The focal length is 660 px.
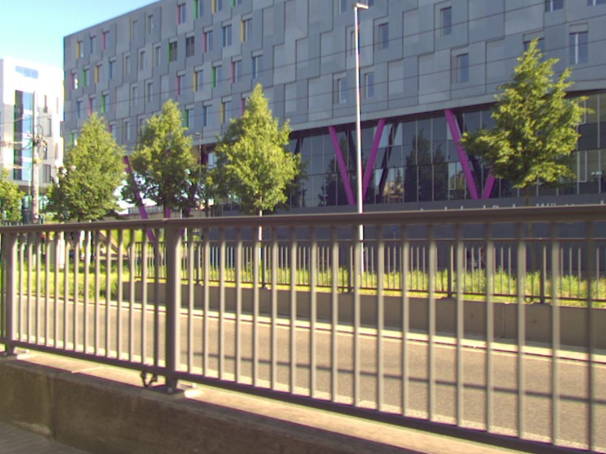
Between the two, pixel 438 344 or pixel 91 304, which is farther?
pixel 91 304

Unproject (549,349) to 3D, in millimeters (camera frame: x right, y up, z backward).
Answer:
(3484, -1692, -9586)

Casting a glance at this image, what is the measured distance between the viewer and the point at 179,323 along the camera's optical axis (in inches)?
493

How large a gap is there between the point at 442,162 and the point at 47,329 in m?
43.3

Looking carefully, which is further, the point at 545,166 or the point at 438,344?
the point at 545,166

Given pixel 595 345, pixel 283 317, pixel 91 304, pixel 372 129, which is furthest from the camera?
pixel 372 129

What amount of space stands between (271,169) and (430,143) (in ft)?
93.6

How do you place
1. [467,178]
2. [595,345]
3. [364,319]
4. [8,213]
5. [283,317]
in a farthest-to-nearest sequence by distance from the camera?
[467,178] > [8,213] > [283,317] > [364,319] > [595,345]

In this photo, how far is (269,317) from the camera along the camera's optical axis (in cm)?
1306

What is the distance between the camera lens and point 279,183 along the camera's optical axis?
26.4 meters

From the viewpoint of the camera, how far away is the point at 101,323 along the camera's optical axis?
12672 mm

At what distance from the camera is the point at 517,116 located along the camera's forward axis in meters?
35.4

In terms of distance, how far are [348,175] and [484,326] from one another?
4743 cm

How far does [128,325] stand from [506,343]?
6685 mm

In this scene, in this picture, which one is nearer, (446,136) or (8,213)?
(8,213)

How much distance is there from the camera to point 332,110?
5674cm

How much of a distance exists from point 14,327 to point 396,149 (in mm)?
44934

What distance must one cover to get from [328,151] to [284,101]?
239 inches

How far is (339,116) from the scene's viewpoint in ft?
185

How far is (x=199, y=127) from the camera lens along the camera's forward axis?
2629 inches

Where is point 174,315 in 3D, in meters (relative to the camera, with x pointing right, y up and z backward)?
(-2.70, -1.82, -13.61)

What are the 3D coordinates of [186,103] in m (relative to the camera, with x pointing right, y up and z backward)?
(-12.13, 12.54, -68.04)

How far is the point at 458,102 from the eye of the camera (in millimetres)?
49761
